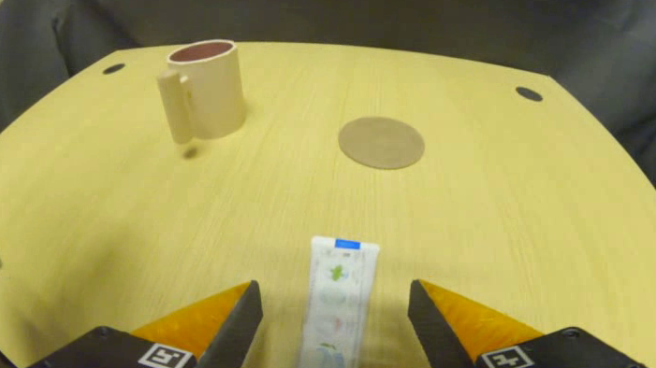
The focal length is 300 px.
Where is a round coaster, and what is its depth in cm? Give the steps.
Location: (382, 142)
Opposite edges: (339, 142), (424, 142)
Size in pixels = 424 - 339 = 85 px
Physical size ≈ 9.1 cm
Distance from the camera = focal length · physical size / size in pixels = 300 · 9.1 / 85 = 32.1 cm
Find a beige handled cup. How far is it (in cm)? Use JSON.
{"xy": [199, 81], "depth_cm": 25.3}
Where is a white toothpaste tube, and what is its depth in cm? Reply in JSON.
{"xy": [341, 259], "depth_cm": 19.5}
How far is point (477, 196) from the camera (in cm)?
25.1
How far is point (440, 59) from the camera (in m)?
0.528
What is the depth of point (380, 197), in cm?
24.8
